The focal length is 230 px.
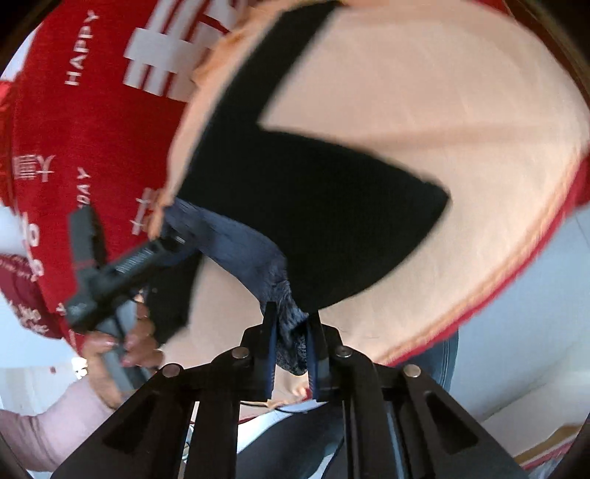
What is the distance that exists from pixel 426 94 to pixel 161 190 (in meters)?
0.569

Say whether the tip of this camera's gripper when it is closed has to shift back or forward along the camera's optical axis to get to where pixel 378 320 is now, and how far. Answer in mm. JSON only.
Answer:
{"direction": "forward", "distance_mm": 57}

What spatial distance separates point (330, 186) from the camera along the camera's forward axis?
0.174m

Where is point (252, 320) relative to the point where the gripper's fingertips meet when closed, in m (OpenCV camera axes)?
(-0.051, 0.049, 0.143)

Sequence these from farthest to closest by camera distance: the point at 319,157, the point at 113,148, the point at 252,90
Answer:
1. the point at 113,148
2. the point at 252,90
3. the point at 319,157

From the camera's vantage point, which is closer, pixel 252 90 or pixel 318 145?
pixel 318 145

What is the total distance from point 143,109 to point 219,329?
0.442m

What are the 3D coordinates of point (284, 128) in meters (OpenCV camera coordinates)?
(-0.007, -0.128, 0.209)

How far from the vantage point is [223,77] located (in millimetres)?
295

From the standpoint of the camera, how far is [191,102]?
1.139 feet

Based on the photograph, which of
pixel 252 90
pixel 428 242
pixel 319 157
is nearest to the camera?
pixel 428 242

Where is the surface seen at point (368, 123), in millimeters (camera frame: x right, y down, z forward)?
(63, -105, 156)

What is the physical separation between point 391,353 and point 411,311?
0.050 m

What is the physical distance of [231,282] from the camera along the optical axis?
290mm

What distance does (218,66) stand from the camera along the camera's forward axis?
299 mm

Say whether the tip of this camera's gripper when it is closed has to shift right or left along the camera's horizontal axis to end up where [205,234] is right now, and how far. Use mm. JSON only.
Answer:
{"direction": "left", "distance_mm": 93}

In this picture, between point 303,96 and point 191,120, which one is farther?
point 191,120

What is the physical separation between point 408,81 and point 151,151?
482 mm

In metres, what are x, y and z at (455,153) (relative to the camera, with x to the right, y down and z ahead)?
(0.122, -0.073, 0.123)

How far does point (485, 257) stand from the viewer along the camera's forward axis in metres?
0.130

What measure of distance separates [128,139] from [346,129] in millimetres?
443

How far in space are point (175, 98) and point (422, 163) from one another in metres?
0.444

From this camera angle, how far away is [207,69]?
11.68 inches

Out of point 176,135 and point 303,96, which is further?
point 176,135

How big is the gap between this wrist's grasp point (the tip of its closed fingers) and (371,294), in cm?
8.8

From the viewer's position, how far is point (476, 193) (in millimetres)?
122
